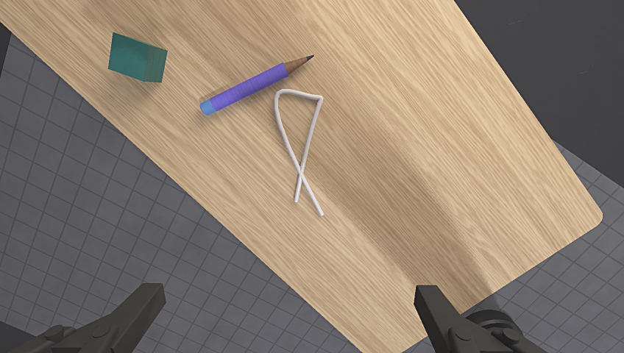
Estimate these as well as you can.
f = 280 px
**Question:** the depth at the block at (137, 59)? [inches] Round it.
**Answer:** 11

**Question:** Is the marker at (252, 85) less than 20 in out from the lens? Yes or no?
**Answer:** Yes.

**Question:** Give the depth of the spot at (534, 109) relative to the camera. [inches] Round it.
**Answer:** 36

